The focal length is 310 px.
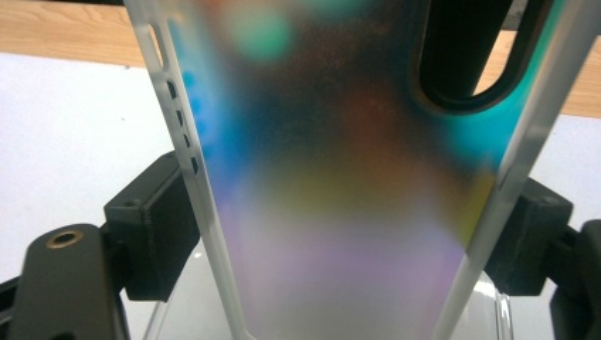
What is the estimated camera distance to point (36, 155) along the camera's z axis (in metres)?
0.22

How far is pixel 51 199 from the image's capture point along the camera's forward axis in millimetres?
202

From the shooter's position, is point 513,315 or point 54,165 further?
point 54,165

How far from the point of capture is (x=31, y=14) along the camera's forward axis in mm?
350

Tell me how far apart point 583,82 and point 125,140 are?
34.6cm

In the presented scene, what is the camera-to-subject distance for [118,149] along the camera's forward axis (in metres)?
0.21

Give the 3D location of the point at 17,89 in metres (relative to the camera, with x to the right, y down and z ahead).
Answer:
(-0.239, -0.069, 0.259)

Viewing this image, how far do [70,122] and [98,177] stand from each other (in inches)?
2.54

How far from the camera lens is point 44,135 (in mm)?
231

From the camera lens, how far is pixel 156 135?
0.22m

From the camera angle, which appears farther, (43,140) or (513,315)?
(43,140)

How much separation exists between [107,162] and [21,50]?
0.739 feet

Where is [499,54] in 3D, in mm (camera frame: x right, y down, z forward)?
(163, -94, 248)

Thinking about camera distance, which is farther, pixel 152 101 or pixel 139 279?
pixel 152 101

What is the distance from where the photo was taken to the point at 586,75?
23.9cm

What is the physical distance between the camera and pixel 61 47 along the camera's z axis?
0.32 m

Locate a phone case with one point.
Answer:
[340, 163]
